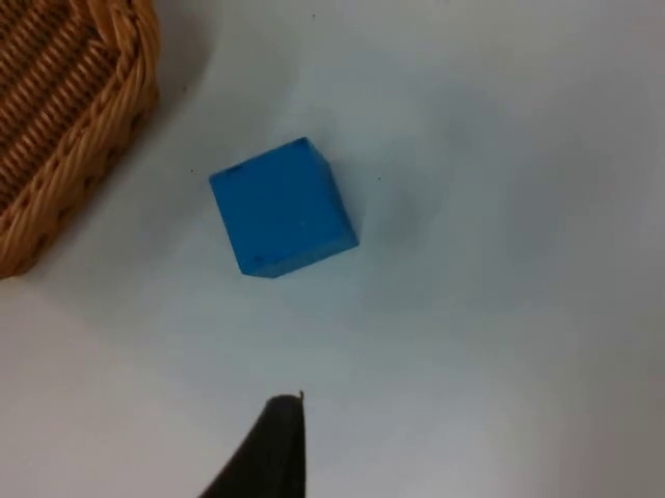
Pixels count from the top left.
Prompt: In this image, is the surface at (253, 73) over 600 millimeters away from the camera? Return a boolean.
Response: False

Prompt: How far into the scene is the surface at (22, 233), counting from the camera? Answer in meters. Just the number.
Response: 0.292

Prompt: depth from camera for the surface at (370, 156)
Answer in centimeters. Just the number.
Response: 32.7

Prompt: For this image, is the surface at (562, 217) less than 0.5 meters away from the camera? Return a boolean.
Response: True

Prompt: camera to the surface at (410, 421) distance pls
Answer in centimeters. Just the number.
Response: 31.1

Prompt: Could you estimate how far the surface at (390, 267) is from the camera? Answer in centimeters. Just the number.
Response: 32.0

